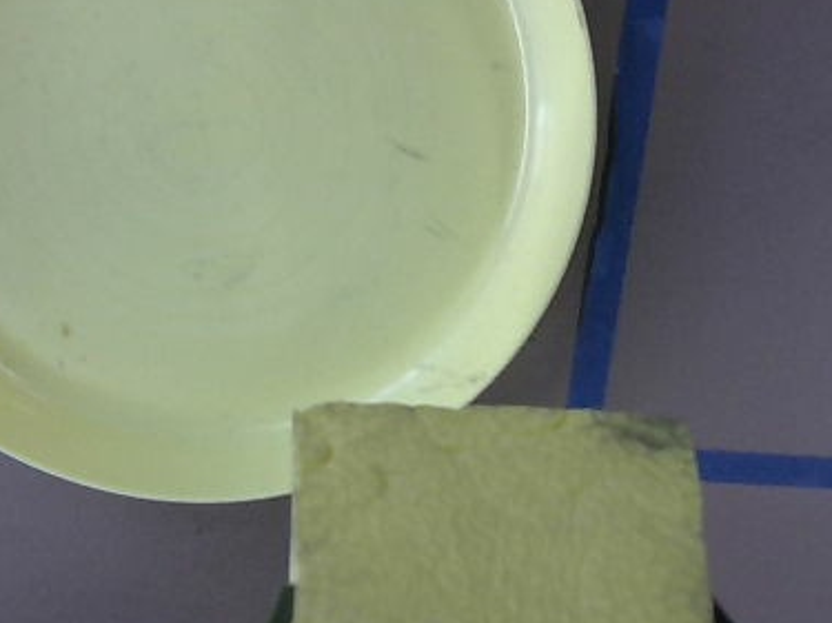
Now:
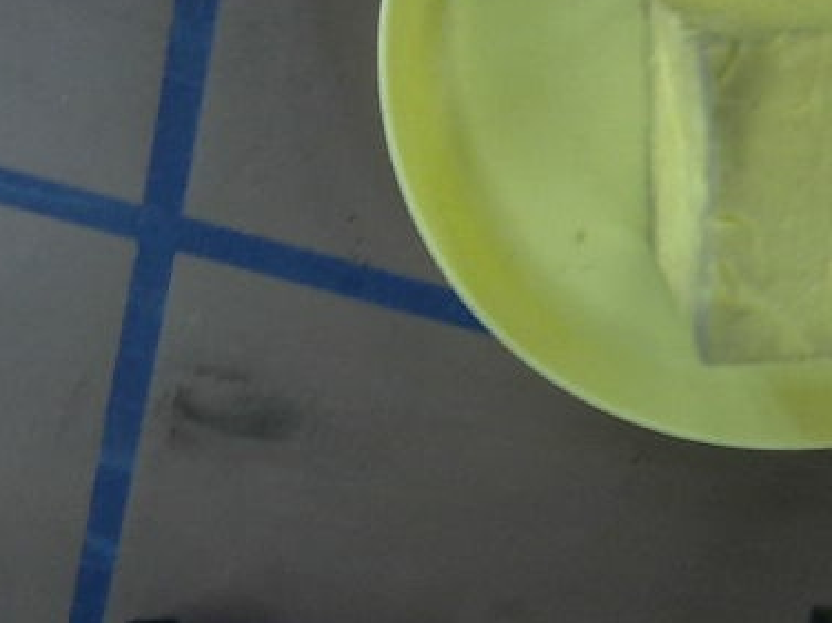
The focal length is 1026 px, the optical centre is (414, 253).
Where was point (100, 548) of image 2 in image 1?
out of view
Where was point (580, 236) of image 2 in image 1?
[68, 330]
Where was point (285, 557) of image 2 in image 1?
out of view
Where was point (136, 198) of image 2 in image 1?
out of view
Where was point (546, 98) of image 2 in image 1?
out of view
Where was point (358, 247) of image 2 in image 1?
out of view
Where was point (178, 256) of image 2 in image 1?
out of view
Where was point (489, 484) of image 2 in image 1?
[75, 583]
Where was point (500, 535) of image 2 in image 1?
out of view
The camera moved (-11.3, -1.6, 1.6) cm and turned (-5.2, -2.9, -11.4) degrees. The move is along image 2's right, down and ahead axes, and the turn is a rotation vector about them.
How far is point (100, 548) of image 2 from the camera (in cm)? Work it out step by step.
Match in image 1: out of view, so can't triangulate
Estimated depth: about 29.5 cm
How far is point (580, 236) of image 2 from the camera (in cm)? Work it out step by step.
Match in image 1: (68, 330)
Lens distortion: small
Corrected for the turn = (68, 330) rotated by (5.2, 2.9, 11.4) degrees = (125, 173)
Shift in x = 125 - 580 = -455 px
Pixels from centre = 125 - 414 = -289 px
Depth = (focal length * move right - pixels from centre * move ahead) / shift = (1026 * (-11.3) - (-289) * 1.6) / (-455) = (-11593.8 - (-462.4)) / (-455) = -11131.4 / (-455) = 24.5 cm
